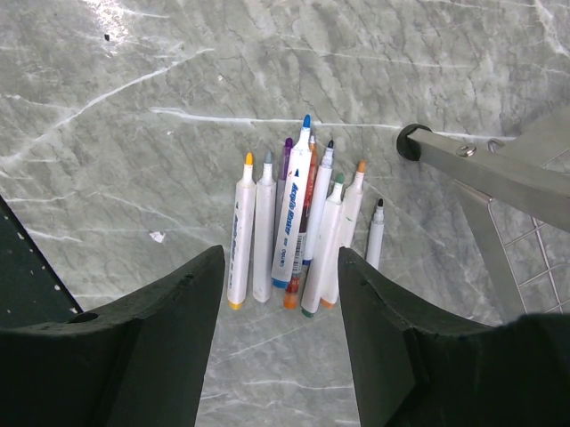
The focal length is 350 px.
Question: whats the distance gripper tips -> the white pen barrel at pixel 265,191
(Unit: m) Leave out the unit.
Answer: 0.078

